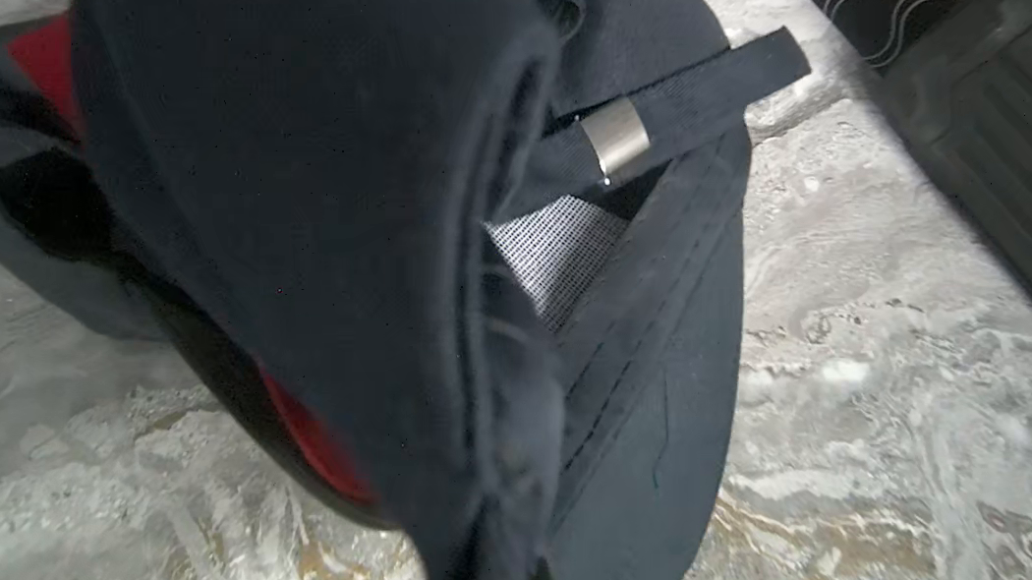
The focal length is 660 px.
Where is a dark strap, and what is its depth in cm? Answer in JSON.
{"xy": [691, 106], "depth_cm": 18.7}
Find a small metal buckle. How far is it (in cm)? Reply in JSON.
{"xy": [612, 127], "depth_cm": 17.8}
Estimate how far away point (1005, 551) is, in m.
0.346
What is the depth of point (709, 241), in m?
0.185
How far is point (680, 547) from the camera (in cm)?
17.2
